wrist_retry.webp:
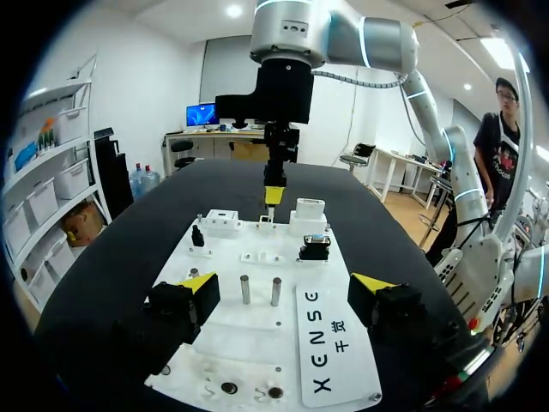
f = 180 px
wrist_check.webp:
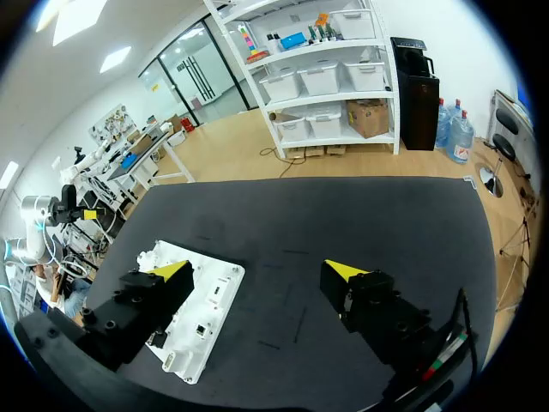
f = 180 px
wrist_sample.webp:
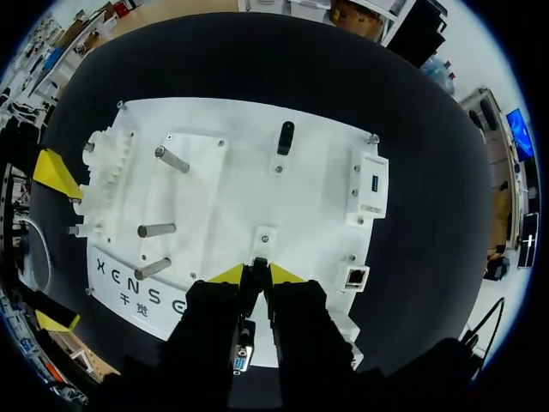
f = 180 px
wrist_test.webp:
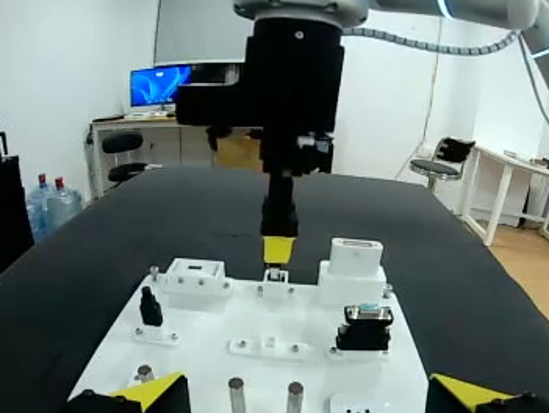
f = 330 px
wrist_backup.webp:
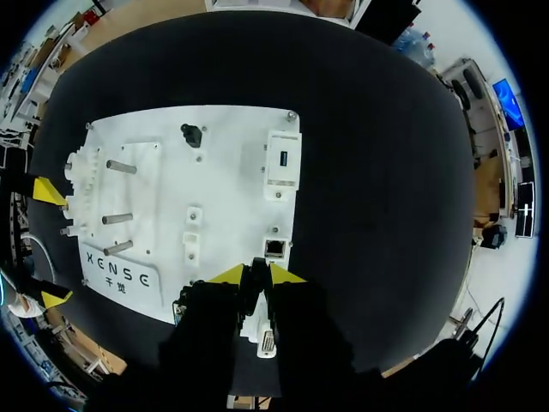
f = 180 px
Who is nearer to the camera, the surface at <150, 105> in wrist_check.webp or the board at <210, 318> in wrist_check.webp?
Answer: the board at <210, 318> in wrist_check.webp
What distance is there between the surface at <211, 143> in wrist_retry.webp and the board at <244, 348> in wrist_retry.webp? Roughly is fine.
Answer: 3.2 metres
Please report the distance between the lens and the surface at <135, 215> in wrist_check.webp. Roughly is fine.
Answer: 0.6 metres
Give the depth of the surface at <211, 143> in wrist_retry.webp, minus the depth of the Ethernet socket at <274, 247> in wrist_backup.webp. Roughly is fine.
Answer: 2.7 metres
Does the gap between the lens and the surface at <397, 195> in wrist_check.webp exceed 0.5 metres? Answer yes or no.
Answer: no
